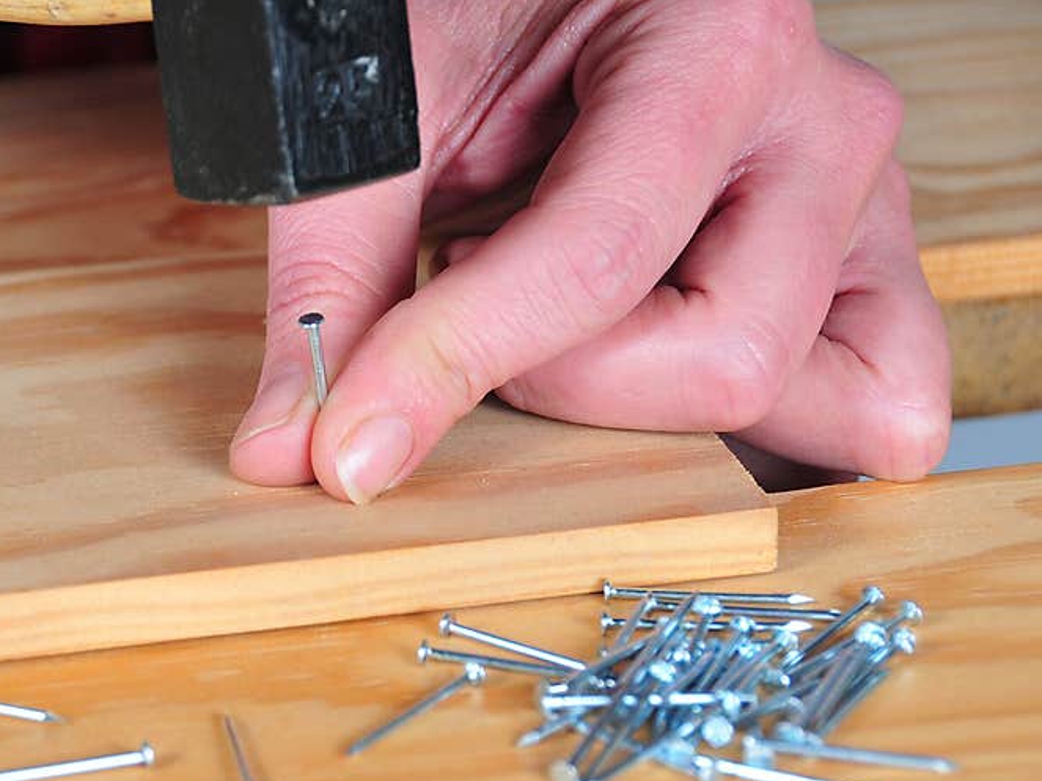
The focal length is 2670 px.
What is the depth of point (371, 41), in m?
0.371
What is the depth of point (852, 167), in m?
0.475
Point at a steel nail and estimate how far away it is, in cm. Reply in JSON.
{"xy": [57, 769], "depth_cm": 37.3}
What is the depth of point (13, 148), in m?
0.606
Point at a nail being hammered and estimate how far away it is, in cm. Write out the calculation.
Location: (316, 352)
Opposite edges: (310, 313), (324, 404)
Size in pixels = sqrt((324 - 310)**2 + (404 - 313)**2) = 92 px
Real size ~ 1.5 cm
Distance = focal length * real size / size in pixels = 2670 * 1.5 / 92 = 43.5 cm
